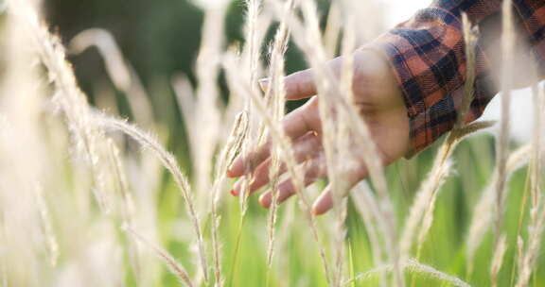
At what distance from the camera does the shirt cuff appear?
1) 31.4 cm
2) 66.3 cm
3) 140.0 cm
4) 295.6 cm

2

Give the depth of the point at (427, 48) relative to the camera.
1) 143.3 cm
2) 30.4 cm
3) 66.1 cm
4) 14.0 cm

3

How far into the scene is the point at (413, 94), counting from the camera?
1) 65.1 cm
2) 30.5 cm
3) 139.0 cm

1

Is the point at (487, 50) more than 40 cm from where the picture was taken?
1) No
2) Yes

2

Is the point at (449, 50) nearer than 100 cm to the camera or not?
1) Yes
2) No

1

